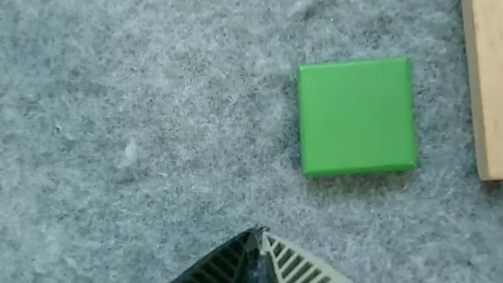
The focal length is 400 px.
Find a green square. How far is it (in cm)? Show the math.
Pixel: (357, 127)
Endpoints: (301, 119), (412, 113)
Apparent size = sqrt((412 - 301)**2 + (119 - 113)**2) = 111 px
Real size ~ 3.4 cm
Distance = focal length * real size / apparent size = 400 * 3.4 / 111 = 12.3 cm
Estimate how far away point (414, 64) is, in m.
0.130
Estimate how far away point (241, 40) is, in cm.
13.7
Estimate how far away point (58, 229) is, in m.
0.141
